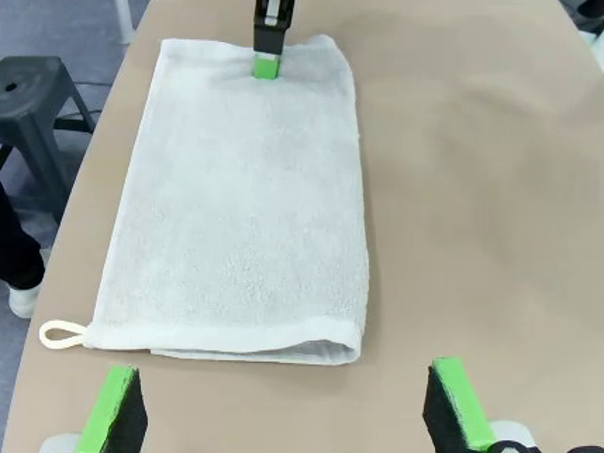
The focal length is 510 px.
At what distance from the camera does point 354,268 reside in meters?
0.385

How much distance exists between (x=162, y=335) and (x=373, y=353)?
0.485 ft

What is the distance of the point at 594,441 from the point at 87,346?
1.233 feet

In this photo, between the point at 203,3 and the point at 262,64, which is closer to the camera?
the point at 262,64

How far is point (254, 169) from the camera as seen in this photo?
43.4 centimetres

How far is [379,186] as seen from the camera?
1.425 ft

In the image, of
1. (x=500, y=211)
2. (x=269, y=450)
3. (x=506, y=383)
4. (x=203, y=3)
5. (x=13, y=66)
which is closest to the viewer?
(x=269, y=450)

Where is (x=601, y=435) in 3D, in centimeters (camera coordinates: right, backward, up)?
(22.5, -31.3, -15.4)

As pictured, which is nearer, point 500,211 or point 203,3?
point 500,211

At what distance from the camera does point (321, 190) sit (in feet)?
1.392

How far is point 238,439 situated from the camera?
1.000 feet

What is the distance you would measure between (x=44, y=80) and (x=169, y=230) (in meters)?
1.036

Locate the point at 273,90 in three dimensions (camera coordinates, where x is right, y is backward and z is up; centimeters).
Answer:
(-2.7, -49.5, 13.5)

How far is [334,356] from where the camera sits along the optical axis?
34.3 centimetres

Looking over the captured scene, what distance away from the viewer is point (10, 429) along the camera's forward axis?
0.292 m

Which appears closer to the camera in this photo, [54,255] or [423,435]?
[423,435]

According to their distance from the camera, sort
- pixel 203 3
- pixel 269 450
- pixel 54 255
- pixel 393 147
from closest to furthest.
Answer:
pixel 269 450 < pixel 54 255 < pixel 393 147 < pixel 203 3

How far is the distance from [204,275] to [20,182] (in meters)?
1.387

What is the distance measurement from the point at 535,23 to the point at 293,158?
1.470 ft

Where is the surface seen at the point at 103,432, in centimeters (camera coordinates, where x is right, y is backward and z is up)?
(-4.3, -9.9, -4.5)

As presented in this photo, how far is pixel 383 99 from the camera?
50.1 cm

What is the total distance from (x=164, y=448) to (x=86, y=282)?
5.55 inches

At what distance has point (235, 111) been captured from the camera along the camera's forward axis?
1.558 ft
